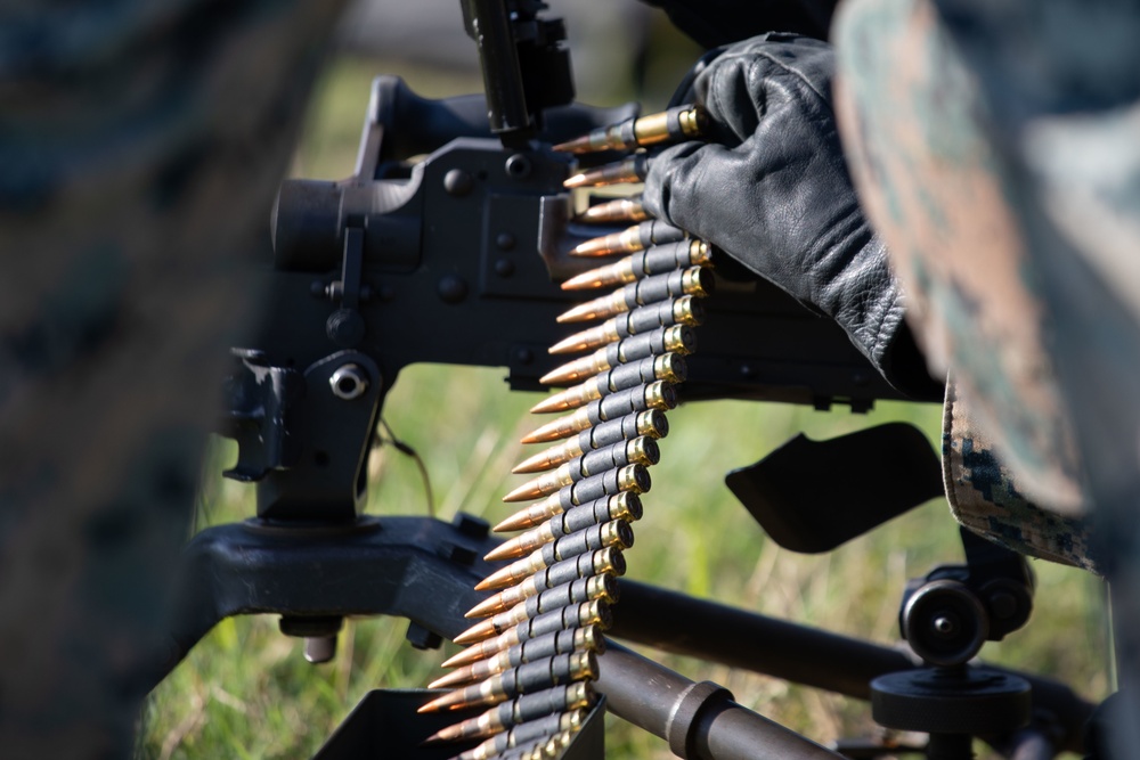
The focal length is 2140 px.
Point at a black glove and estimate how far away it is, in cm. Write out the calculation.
Pixel: (788, 194)
Opposite edges: (706, 60), (914, 395)
Size in pixels = sqrt((914 - 706)^2 + (395 - 60)^2) = 394 px
Physical size: about 16.1 cm
Depth = focal length * physical size / size in pixels = 2140 * 16.1 / 394 = 87.4 cm
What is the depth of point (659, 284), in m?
0.970
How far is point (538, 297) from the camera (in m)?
1.017
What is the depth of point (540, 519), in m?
0.988
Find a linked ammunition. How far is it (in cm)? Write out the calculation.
Pixel: (539, 629)
Opposite edges: (444, 665), (624, 570)
Size in pixels = sqrt((624 - 444)^2 + (665 - 570)^2) = 204 px
Physical size: about 8.9 cm
Depth = focal length * physical size / size in pixels = 2140 * 8.9 / 204 = 93.4 cm
